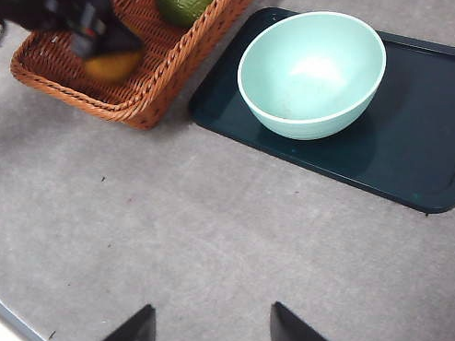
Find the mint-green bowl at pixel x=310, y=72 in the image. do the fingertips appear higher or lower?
lower
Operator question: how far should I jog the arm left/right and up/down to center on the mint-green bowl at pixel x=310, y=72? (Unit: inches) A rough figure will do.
4 inches right; 2 inches up
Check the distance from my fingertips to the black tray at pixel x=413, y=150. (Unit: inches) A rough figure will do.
12 inches
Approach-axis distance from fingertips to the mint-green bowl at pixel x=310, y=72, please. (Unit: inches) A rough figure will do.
13 inches
